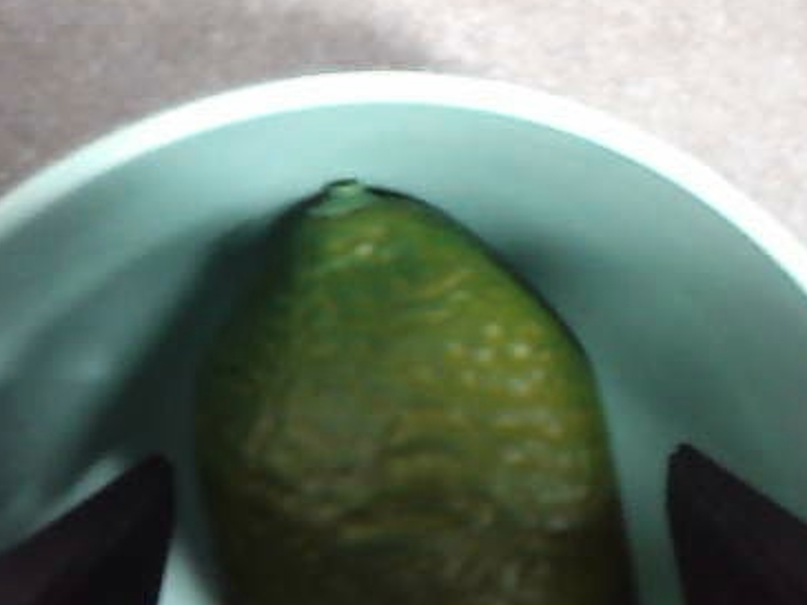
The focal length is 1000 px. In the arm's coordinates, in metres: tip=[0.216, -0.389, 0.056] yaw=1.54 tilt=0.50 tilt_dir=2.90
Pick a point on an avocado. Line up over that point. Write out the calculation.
Avocado: at (415, 470)
Where the gripper would land: (432, 480)
Offset right in the picture ≈ -0.004 m
Offset up in the picture ≈ 0.003 m
Picture right, in the arm's axes = (cos(yaw), sin(yaw)) = (cos(1.54), sin(1.54)) = (0.031, 1.000)
Picture up, in the arm's axes = (-sin(yaw), cos(yaw)) = (-1.000, 0.031)
Move = offset right * picture right + offset up * picture up = -0.004 * (0.031, 1.000) + 0.003 * (-1.000, 0.031) = (-0.003, -0.004) m
New position = tip + move = (0.216, -0.389) + (-0.003, -0.004) = (0.213, -0.393) m
Distance to move = sqrt((-0.003)^2 + (-0.004)^2) = 0.005 m
Lined up before moving (within 0.02 m)? 0.005 < 0.02, so yes
